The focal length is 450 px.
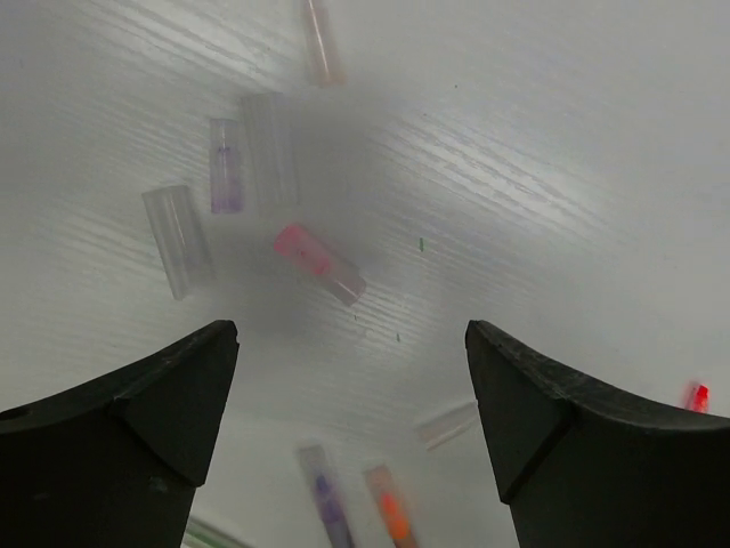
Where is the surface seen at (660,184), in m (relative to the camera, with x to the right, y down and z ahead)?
(0.128, -0.042, 0.192)

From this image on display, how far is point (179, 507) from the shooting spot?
10.5 cm

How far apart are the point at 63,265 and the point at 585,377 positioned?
0.176 metres

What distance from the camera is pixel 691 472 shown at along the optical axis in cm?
5.0

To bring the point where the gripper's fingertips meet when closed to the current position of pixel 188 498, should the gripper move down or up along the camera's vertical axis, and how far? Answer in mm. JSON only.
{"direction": "down", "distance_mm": 38}

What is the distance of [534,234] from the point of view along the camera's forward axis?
191 mm

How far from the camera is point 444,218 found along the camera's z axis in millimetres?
182

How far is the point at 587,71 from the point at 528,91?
2.5 centimetres

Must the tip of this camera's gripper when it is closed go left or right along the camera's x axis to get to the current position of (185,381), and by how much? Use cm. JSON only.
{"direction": "left", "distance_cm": 3.9}

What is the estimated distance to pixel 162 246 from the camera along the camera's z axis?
0.168 meters

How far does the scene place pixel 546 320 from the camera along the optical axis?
20.8 cm

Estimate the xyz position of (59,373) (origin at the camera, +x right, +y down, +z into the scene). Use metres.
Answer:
(-0.125, 0.038, 0.179)

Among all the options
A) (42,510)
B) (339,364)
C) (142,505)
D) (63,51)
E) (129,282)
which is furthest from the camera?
(339,364)

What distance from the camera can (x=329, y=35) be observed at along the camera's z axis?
15.2 centimetres

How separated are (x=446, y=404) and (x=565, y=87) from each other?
14.7 cm

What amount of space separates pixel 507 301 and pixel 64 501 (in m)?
0.174

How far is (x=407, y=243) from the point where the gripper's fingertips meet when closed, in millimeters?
51

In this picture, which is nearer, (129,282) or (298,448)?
(129,282)

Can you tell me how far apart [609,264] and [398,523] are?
17.0 centimetres

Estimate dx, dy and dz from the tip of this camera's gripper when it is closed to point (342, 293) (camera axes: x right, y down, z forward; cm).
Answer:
(-0.5, -1.1, 3.7)

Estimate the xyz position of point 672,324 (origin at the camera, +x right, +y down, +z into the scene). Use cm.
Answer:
(15.2, 2.2, 22.1)

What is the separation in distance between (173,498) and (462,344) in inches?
5.39

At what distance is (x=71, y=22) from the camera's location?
0.457 feet

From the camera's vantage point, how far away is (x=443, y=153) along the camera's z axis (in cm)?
17.3

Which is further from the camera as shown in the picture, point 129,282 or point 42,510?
point 129,282

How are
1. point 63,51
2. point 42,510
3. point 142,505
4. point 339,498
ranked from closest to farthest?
point 42,510 < point 142,505 < point 63,51 < point 339,498
